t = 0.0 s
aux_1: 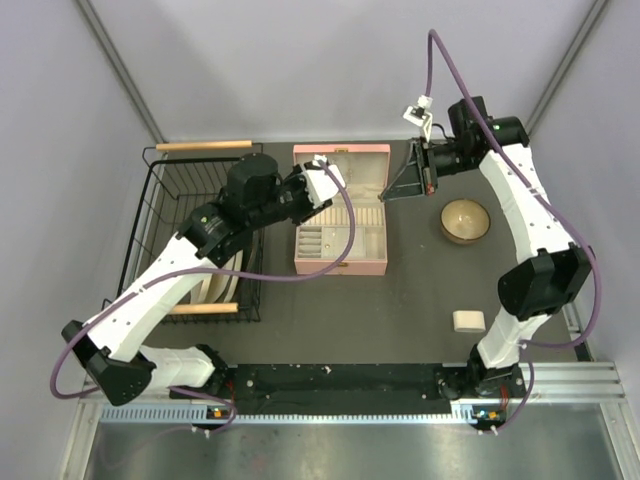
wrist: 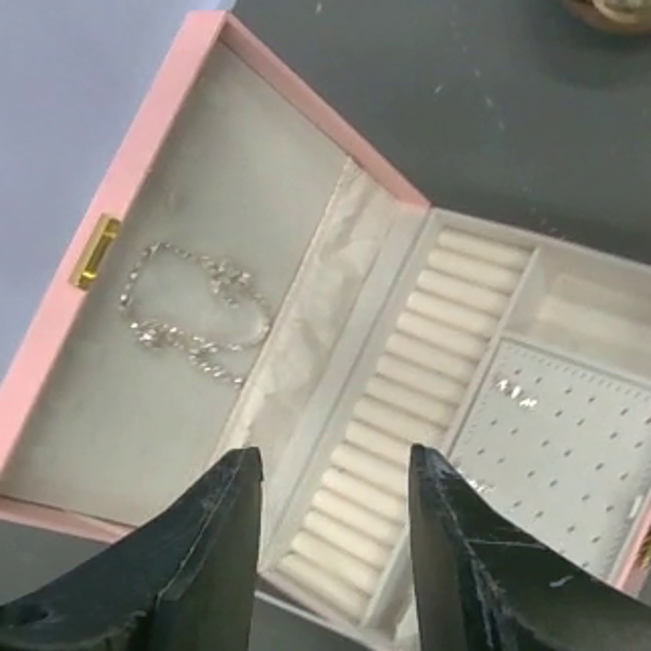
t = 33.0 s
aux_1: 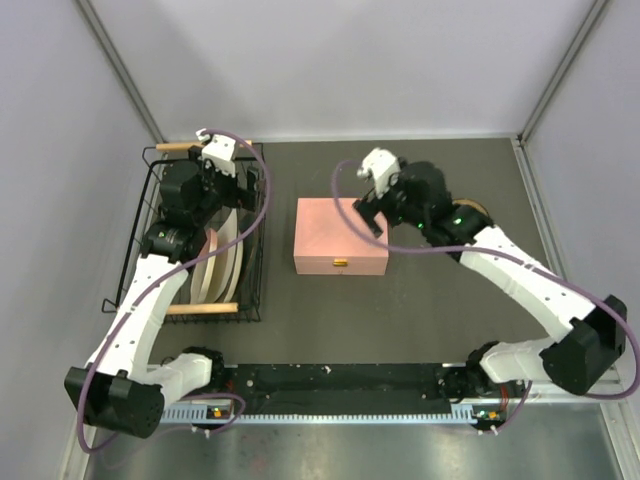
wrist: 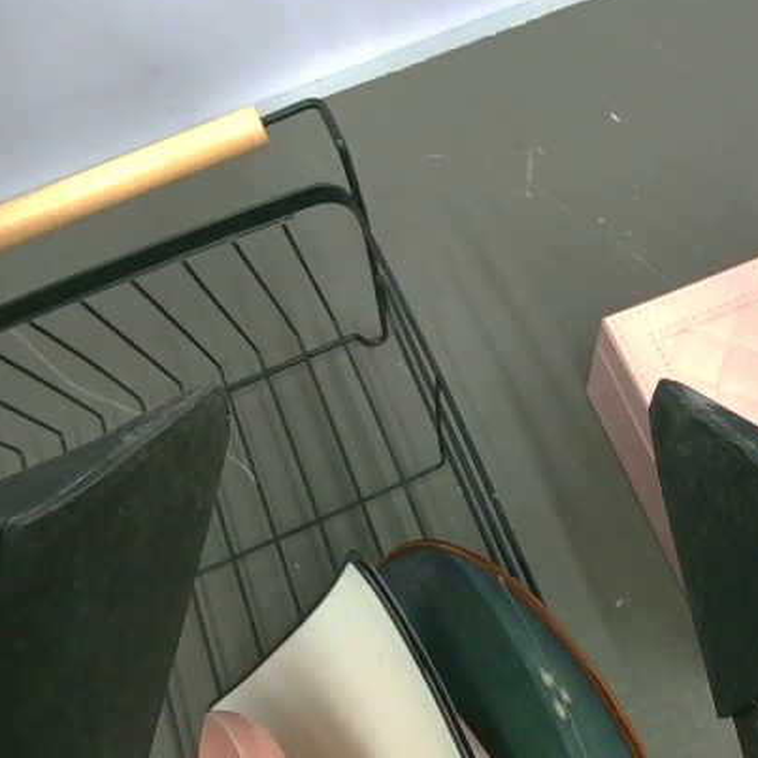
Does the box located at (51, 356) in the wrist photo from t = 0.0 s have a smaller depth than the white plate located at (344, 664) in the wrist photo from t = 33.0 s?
no
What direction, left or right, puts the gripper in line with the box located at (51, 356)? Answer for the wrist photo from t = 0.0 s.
left
